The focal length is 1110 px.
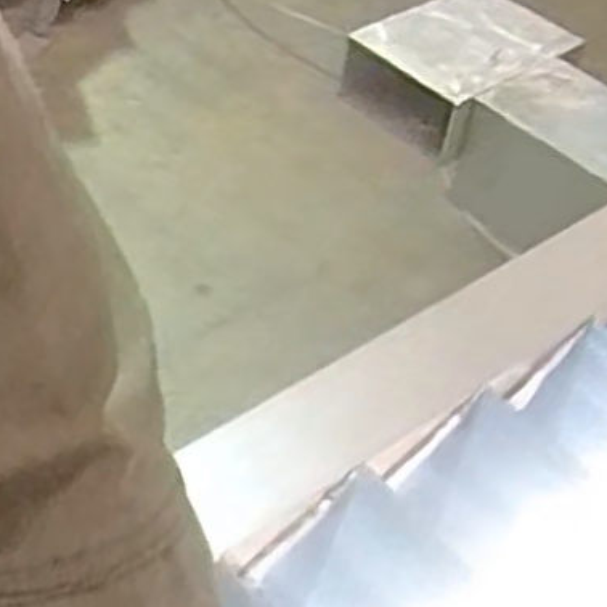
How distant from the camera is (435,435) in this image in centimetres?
49.7

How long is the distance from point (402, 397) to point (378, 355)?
0.079 feet

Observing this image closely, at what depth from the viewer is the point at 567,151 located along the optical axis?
78.4 cm

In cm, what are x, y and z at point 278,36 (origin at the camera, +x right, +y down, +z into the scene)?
(-4.9, -52.3, 215.4)

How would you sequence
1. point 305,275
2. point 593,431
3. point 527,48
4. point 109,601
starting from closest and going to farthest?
point 109,601, point 593,431, point 527,48, point 305,275

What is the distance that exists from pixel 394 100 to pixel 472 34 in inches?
3.66

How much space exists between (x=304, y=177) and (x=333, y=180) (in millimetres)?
54

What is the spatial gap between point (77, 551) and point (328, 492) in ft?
0.717

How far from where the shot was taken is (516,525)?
1.583ft

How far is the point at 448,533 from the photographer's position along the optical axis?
0.476 meters

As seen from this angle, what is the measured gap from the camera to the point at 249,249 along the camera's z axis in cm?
172.6

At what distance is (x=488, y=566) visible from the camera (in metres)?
0.472

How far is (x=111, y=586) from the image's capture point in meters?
0.262

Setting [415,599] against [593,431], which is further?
[593,431]

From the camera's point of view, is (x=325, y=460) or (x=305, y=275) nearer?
(x=325, y=460)

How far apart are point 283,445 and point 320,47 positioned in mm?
1722

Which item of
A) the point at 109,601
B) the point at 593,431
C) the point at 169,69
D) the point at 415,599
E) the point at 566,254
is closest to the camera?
the point at 109,601

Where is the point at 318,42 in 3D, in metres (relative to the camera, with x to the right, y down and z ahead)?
(0.029, -0.499, 2.111)

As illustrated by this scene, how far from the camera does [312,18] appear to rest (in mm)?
2169

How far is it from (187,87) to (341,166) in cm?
44.7

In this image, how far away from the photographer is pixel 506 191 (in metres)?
0.844

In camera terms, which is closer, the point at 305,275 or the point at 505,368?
the point at 505,368

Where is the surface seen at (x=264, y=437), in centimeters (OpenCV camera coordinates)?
(-1.7, 5.7, 47.5)
